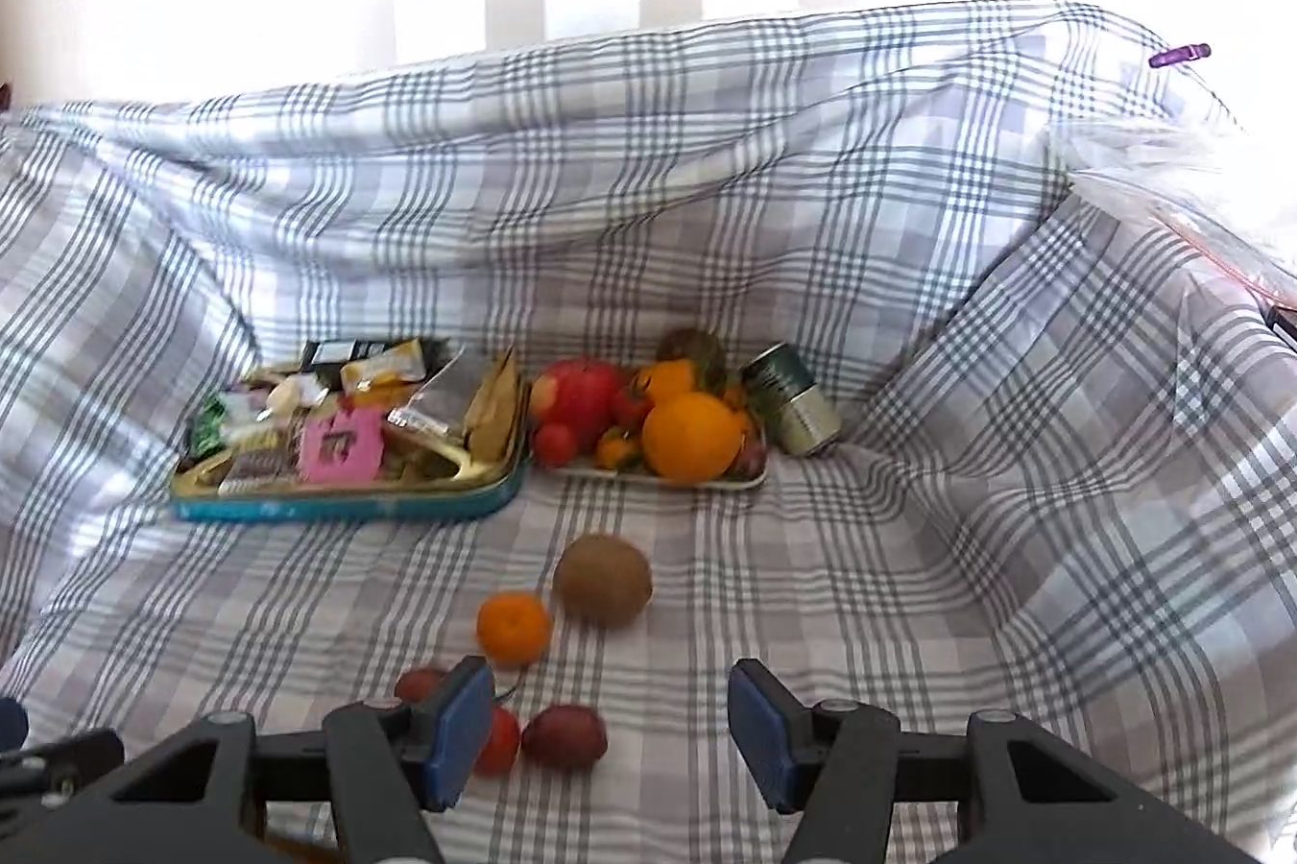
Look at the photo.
Measured across, the kiwi at 602,580 comes to 5.9 cm.
The z-distance from the camera to the kiwi at 602,580 is 42.4 cm.
